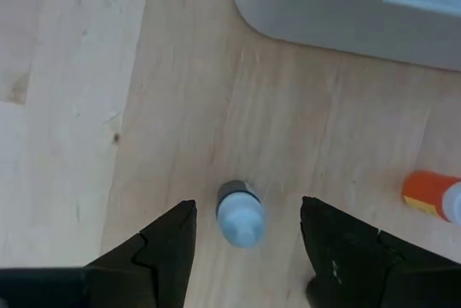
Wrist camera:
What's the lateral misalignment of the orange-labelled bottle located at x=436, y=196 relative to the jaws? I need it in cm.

right: 7.7 centimeters

